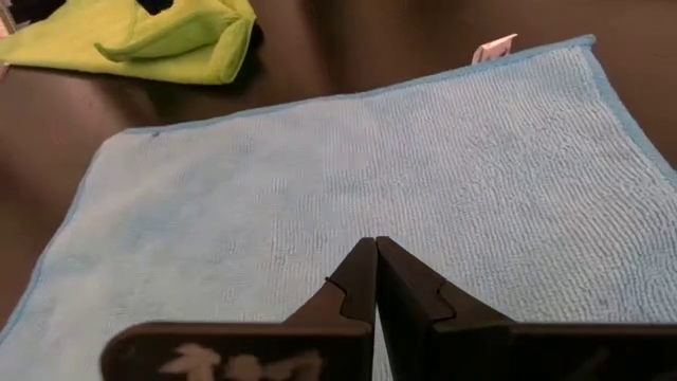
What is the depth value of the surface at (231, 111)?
22.8 cm
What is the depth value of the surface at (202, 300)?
15.6 cm
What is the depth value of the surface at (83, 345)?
15.7 cm
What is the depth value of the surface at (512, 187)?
15.3 cm
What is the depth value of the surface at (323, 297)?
6.7 cm
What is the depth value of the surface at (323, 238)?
16.0 cm
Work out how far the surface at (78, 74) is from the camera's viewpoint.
30.3 cm
